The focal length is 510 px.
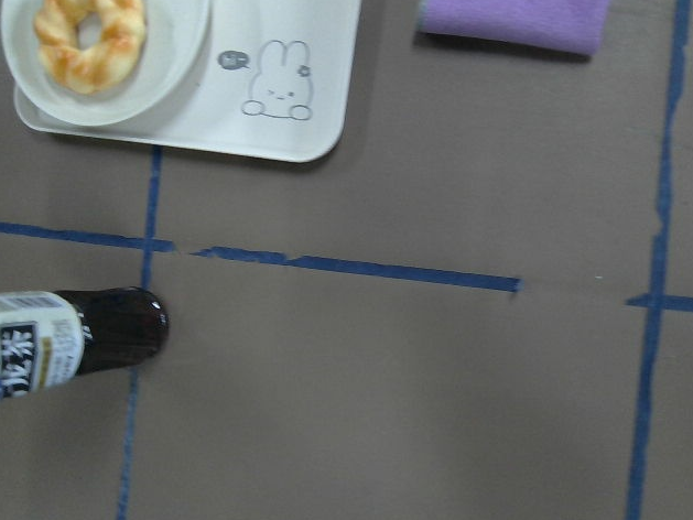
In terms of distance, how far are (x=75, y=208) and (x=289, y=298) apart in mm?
216

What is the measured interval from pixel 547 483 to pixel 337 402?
0.163 meters

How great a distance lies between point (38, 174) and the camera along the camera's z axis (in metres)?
0.468

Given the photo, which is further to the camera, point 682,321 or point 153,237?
point 153,237

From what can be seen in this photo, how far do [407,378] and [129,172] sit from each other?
29.5 centimetres

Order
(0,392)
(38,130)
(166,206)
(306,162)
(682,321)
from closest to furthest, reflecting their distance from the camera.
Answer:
(0,392)
(682,321)
(306,162)
(166,206)
(38,130)

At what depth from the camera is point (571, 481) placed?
364 mm

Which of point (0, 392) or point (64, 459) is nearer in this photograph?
point (0, 392)

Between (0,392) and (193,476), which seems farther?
(193,476)

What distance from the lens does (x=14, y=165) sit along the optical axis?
47.4 cm

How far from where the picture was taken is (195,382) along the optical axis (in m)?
0.430

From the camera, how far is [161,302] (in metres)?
0.437

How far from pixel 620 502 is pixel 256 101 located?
407 mm

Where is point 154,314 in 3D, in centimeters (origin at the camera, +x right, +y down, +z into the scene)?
(-15.7, 4.5, 42.0)

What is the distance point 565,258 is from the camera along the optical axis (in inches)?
14.42

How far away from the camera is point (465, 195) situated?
15.06 inches

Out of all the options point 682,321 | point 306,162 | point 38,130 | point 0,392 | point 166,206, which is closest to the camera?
point 0,392

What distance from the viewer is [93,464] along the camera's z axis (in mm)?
450

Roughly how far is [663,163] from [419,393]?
0.240 m

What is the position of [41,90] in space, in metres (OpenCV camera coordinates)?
(-0.266, -0.148, 0.444)

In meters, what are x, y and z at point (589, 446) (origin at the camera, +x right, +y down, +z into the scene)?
(0.173, 0.133, 0.361)

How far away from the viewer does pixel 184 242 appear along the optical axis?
1.423 ft

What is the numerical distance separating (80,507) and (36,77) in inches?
15.06
